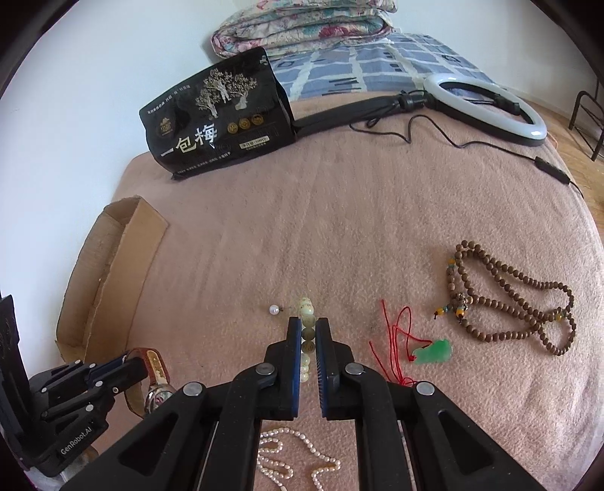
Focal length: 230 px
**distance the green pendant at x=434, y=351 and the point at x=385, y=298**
5.8 centimeters

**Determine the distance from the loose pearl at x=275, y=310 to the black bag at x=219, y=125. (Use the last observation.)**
27.0 centimeters

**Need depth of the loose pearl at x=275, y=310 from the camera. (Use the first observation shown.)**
19.0 centimeters

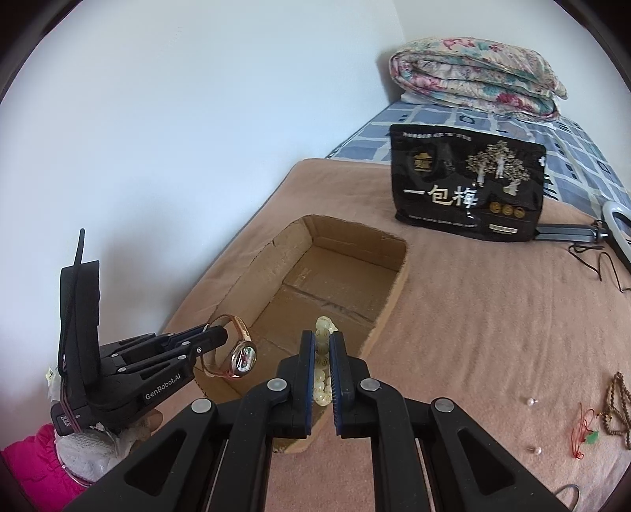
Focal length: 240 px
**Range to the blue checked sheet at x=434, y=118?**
63.0 centimeters

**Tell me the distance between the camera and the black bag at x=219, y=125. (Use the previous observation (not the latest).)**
27.5 centimeters

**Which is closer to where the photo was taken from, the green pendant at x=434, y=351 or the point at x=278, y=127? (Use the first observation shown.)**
the green pendant at x=434, y=351

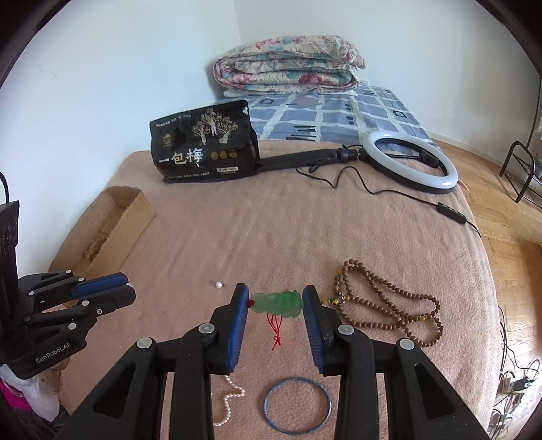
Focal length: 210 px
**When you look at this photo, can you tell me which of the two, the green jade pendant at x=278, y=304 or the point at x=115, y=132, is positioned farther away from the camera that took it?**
the point at x=115, y=132

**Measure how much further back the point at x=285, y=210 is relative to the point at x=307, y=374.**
15.1 centimeters

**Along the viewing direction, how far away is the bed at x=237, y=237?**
30.7 centimeters

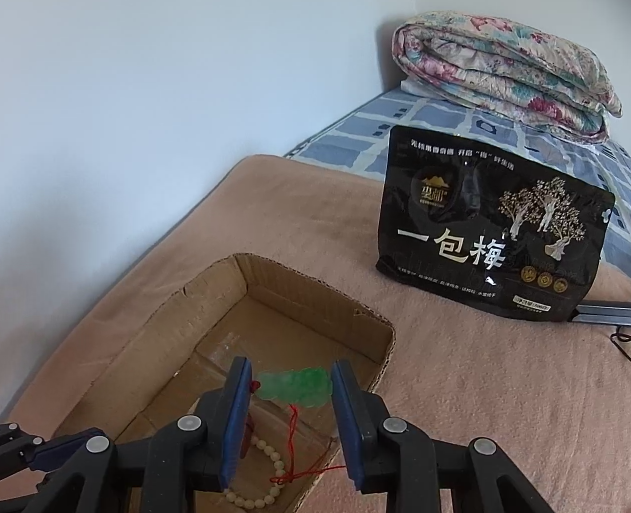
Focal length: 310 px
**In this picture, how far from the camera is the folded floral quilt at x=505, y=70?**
64.4 centimeters

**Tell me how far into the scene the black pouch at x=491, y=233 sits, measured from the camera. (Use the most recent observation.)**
25.1 centimeters

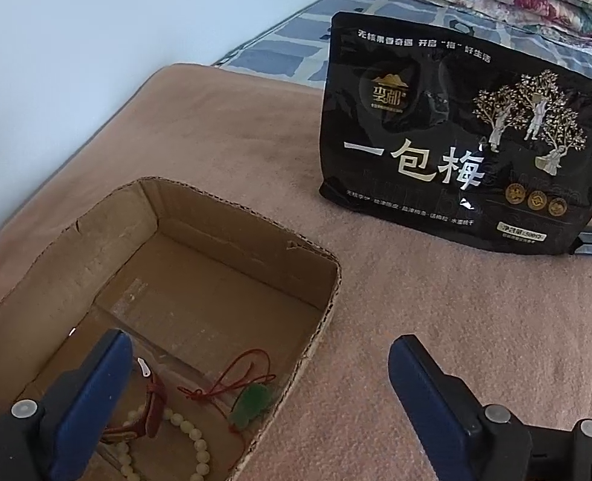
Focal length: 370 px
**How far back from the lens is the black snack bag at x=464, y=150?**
24.7 centimeters

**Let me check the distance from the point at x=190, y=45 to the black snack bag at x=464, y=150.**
43.1 centimeters

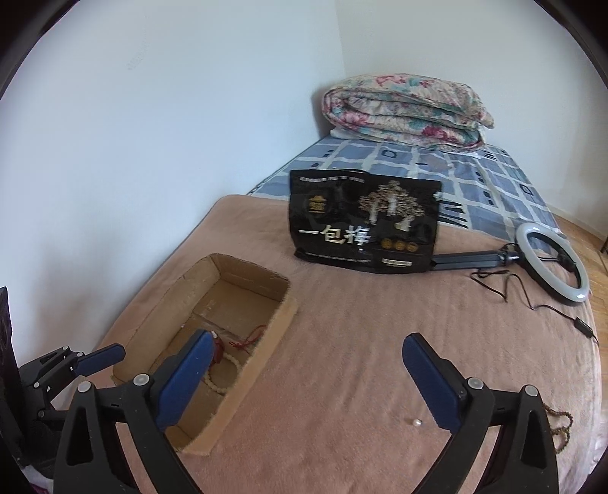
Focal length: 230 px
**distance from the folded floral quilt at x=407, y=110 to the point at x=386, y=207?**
74.3 centimeters

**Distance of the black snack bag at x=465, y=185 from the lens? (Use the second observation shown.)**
27.4 centimeters

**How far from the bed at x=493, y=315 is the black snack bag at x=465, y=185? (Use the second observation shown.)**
17.7 centimeters

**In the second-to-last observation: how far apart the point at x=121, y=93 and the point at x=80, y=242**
27.2 centimeters

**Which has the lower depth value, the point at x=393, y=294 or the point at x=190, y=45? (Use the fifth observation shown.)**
the point at x=393, y=294

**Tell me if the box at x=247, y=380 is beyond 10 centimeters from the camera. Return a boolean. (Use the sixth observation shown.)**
true

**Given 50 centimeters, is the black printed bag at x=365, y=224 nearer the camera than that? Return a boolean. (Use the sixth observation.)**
true

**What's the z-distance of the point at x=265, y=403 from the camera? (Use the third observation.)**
16.3 centimeters

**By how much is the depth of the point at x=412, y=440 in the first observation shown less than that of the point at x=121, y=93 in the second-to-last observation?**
35.9 centimeters

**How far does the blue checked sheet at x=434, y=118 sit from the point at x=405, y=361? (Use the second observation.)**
79.4 centimeters

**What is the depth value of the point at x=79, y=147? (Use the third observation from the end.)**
26.2 centimeters

